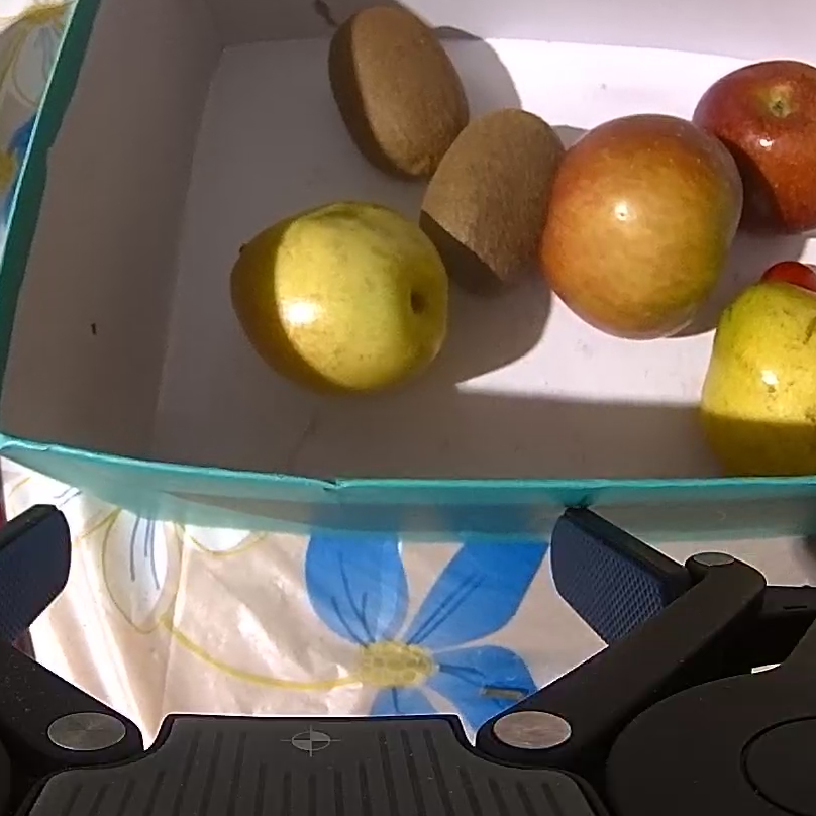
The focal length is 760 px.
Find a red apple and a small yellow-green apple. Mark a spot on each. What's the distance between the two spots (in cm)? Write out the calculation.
Red apple: at (782, 143), depth ≈ 21.0 cm
Small yellow-green apple: at (347, 295), depth ≈ 20.4 cm
Gap in the image plane ≈ 15.6 cm
Depth gap = 21.0 − 20.4 = 0.6 cm
Straight-line distance = √(gap in the image plane² + depth gap²) = √(15.6² + 0.6²) = 15.6 cm
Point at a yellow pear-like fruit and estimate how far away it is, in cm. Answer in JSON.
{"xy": [797, 381], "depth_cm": 17.8}
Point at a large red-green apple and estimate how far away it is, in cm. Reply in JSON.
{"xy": [640, 224], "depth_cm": 19.1}
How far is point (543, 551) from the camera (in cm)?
22.6
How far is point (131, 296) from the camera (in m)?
0.238
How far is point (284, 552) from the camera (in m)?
0.238
